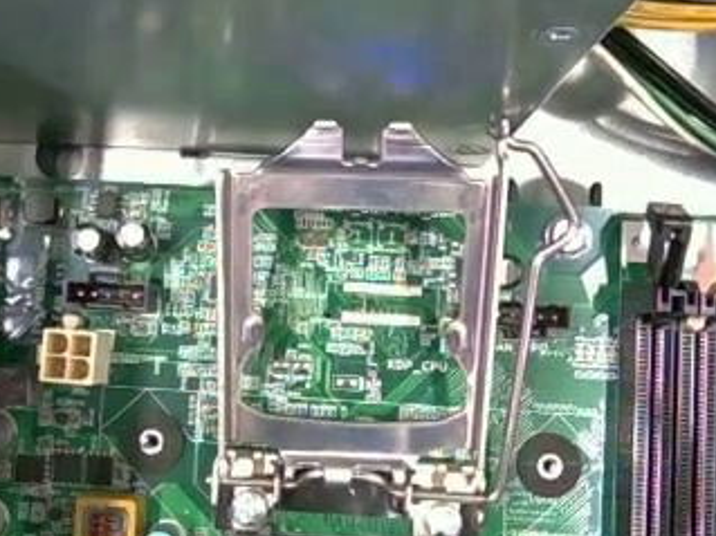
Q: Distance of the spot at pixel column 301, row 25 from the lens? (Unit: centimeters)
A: Roughly 11 cm from the viewpoint.
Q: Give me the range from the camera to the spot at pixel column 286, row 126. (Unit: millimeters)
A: Depth: 159 mm.
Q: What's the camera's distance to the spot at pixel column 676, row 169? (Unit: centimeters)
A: I'd estimate 18 cm.
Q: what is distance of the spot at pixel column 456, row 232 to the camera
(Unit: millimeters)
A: Roughly 173 mm from the viewpoint.
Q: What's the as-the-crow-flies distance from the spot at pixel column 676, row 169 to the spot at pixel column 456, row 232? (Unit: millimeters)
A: Close to 49 mm.
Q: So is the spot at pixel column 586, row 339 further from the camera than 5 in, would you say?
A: yes
